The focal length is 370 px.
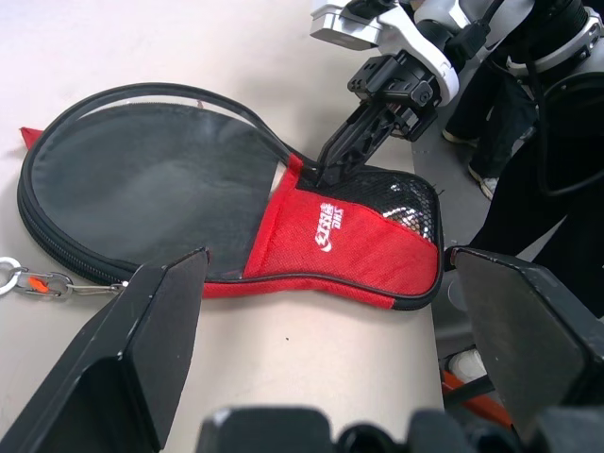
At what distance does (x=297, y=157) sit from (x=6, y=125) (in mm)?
206

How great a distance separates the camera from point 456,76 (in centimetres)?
23.6

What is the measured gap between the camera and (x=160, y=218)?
0.222 metres

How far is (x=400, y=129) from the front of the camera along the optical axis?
0.257m

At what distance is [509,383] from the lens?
7.6cm

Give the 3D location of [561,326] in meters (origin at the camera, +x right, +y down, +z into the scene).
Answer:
(0.045, 0.016, 0.063)

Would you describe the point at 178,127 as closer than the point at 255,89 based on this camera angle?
Yes

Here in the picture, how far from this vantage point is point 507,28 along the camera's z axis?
0.258 meters

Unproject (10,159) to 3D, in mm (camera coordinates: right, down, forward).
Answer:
(-189, -47, 235)

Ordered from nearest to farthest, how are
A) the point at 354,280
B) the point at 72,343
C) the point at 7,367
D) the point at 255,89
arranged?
the point at 72,343
the point at 7,367
the point at 354,280
the point at 255,89

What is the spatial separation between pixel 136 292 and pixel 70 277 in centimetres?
15.2

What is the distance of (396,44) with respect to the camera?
229 millimetres

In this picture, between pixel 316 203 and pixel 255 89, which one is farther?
pixel 255 89

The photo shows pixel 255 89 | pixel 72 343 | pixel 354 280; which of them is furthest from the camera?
pixel 255 89

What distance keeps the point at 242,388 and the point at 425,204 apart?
0.593ft

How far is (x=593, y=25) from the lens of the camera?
257 millimetres

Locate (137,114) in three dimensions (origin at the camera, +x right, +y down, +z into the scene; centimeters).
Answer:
(-11.8, -8.4, 26.1)

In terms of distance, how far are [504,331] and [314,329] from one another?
141 millimetres

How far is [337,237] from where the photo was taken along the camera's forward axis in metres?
0.238

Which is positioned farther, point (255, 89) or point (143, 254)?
point (255, 89)

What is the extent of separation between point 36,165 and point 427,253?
24.7 centimetres

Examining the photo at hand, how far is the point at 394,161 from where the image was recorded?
0.339m

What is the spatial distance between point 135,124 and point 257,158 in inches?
3.44
